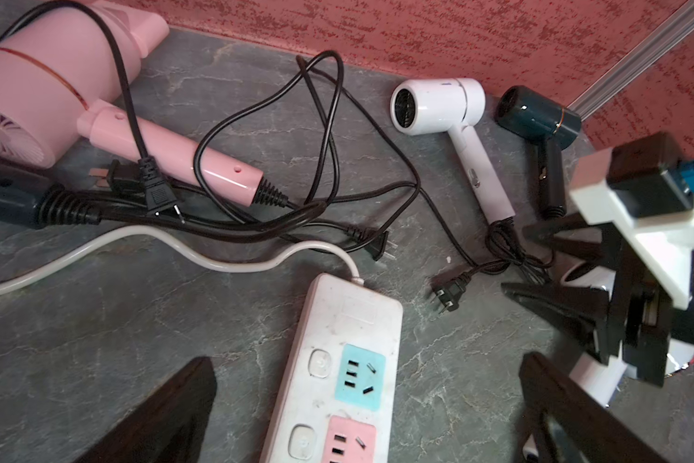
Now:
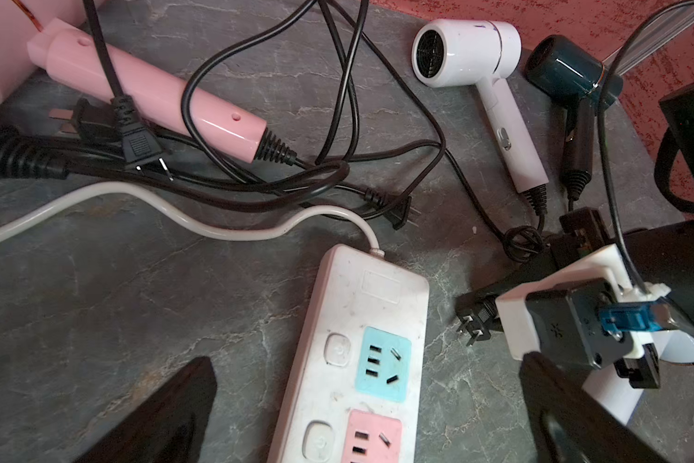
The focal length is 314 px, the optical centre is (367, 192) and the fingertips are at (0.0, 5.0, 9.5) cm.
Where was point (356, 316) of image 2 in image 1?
[337, 334]
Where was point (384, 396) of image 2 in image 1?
[361, 404]
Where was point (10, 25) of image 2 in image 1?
[64, 106]
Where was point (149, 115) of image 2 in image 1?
[167, 171]
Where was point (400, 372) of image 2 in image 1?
[375, 383]
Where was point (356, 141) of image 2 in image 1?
[337, 185]
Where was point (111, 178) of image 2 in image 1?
[135, 223]
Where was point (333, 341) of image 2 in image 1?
[316, 356]
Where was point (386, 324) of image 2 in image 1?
[363, 342]
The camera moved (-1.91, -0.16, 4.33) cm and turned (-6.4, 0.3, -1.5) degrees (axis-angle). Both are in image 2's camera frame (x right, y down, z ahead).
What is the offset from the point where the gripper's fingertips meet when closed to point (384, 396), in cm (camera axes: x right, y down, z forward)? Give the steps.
In image 1: (361, 404)
Lens distortion: small
With the camera's turn undone = (361, 404) rotated by (6.4, -0.3, 1.5) degrees = (355, 356)
Disparity in y = 356 - 396 = -40 px
Pixels from centre = 356 - 192 = 164 px
Depth = (focal length × move down - pixels from centre × move ahead) / disparity = (314 × (-0.16) - 164 × 4.33) / (-40) = (-50.24 - 710.12) / (-40) = -760.36 / (-40) = 19.0 cm
Right of the camera ≈ 1.1 cm
Down from the camera ≈ 11.6 cm
From the fingertips = (right, down, depth) - fingertips = (1.1, 11.6, 19.0) - (0.0, 5.0, 9.5) = (1.1, 6.6, 9.5) cm
Would closing now pinch that exact spot? no
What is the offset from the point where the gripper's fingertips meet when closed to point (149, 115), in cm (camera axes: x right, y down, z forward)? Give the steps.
In image 1: (167, 171)
Lens distortion: small, but non-square pixels can throw off triangulation
Estimated depth ≈ 19.9 cm
Right of the camera ≈ -13.8 cm
Down from the camera ≈ -4.6 cm
From the fingertips = (right, down, depth) - fingertips = (-13.8, -4.6, 19.9) - (0.0, 5.0, 9.5) = (-13.8, -9.6, 10.4) cm
Would closing now pinch that exact spot? no
